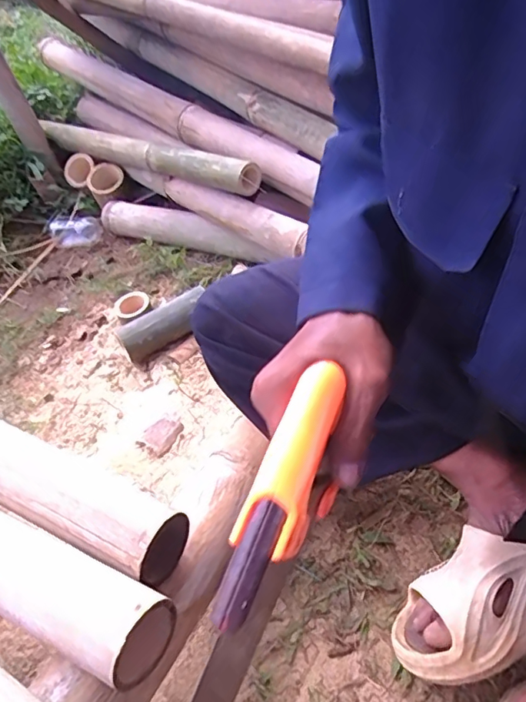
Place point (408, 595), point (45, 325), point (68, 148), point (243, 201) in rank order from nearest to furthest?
point (408, 595) → point (243, 201) → point (45, 325) → point (68, 148)

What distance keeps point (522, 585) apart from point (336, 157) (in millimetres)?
413

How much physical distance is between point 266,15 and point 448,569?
2.834ft

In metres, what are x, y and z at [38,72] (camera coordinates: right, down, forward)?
(-0.545, -0.676, 1.247)

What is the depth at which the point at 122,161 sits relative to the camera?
41.60 inches

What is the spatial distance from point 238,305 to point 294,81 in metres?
0.531

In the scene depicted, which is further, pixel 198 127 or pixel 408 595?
pixel 198 127

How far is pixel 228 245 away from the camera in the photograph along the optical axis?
37.34 inches

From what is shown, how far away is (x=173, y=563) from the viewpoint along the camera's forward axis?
18.10 inches

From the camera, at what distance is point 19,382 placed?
2.909 ft

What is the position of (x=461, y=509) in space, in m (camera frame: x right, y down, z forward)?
(0.236, 0.189, 0.611)

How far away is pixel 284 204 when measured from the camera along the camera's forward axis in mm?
1026

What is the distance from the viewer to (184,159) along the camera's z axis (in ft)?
2.995

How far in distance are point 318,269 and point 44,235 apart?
0.943 metres

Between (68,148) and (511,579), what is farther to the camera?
(68,148)

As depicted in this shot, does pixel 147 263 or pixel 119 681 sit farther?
pixel 147 263

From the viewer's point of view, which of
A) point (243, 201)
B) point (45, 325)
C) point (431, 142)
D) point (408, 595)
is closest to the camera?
point (431, 142)

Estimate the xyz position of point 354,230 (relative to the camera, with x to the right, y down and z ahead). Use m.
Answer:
(0.060, -0.080, 0.340)

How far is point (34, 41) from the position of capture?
153.1 centimetres

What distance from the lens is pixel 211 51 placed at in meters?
1.012

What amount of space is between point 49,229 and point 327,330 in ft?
3.181

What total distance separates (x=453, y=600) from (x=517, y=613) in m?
0.054

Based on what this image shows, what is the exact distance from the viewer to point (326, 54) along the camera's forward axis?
0.802m
